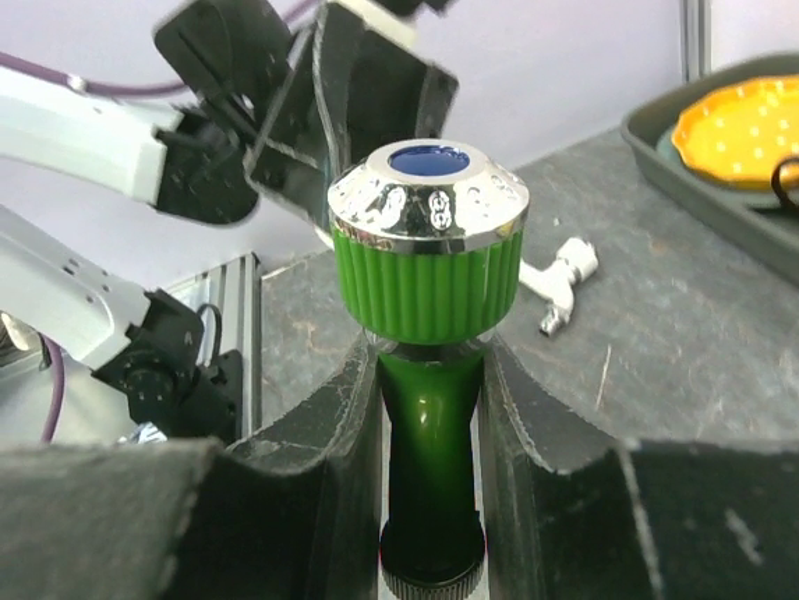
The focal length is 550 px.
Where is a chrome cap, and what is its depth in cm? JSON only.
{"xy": [423, 196], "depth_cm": 9.2}
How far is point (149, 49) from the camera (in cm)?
62.6
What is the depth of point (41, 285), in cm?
40.1
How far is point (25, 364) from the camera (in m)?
0.737
